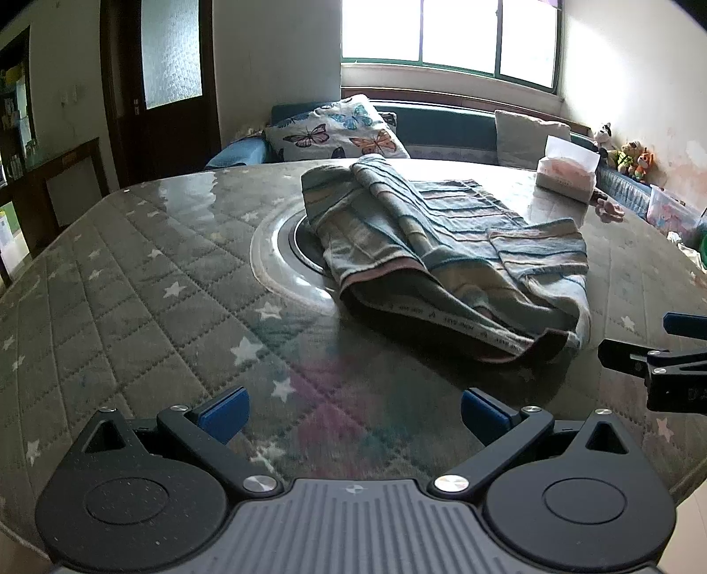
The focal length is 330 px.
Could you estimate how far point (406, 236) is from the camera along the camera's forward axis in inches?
10.12

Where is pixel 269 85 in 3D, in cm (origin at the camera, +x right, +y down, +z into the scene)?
(-52.8, -136.0, 160.3)

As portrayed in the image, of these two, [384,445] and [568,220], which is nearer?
[384,445]

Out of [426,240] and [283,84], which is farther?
[283,84]

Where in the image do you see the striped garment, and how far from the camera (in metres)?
[446, 256], 0.241 metres

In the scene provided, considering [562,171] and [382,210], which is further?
[562,171]

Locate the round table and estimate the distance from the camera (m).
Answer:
(133, 283), 0.281 m

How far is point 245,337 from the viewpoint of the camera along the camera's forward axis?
22.1 centimetres

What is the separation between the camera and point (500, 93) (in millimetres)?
2138

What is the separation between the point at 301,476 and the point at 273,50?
7.053 feet

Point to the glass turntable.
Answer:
(274,247)

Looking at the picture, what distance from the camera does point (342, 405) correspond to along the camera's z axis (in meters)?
0.181

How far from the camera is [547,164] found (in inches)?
20.80

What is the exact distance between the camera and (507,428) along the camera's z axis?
9.2 cm

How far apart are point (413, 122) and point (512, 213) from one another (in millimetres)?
1625

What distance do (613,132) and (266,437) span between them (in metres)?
2.876

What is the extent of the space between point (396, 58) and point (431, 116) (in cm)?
99.7

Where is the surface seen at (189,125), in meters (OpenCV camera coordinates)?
(-1.143, -1.260, 1.777)

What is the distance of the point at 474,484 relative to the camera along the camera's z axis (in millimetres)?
60

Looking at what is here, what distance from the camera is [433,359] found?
0.680 feet
